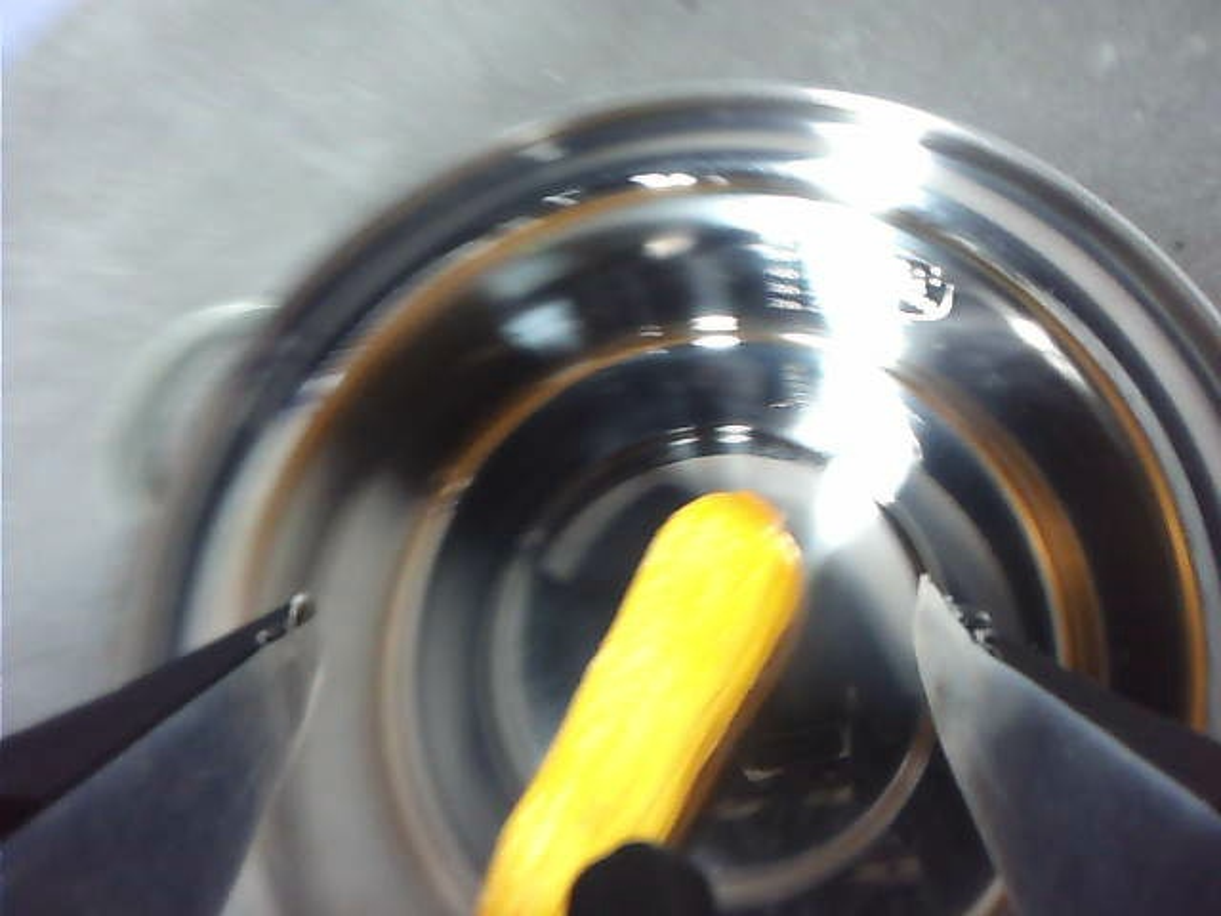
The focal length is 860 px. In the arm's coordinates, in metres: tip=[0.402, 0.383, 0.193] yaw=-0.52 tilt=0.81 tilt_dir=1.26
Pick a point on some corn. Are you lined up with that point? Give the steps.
Corn: at (649, 708)
Spot straight below the gripper: (689, 695)
Error right in the image ≈ -0.010 m
Error up in the image ≈ -0.003 m
Image right, in the arm's axes = (cos(yaw), sin(yaw)) = (cos(-0.52), sin(-0.52)) = (0.868, -0.497)
Image up, in the arm's axes = (-sin(yaw), cos(yaw)) = (0.497, 0.868)
Move = error right × image right + error up × image up = -0.010 × (0.868, -0.497) + (-0.003) × (0.497, 0.868) = (-0.010, 0.002) m
Goal = tip + move = (0.402, 0.383) + (-0.010, 0.002) = (0.392, 0.385) m
Length of the move = √((-0.010)² + 0.002²) = 0.010 m
Lined up (within 0.02 m)? 0.010 < 0.02, so yes
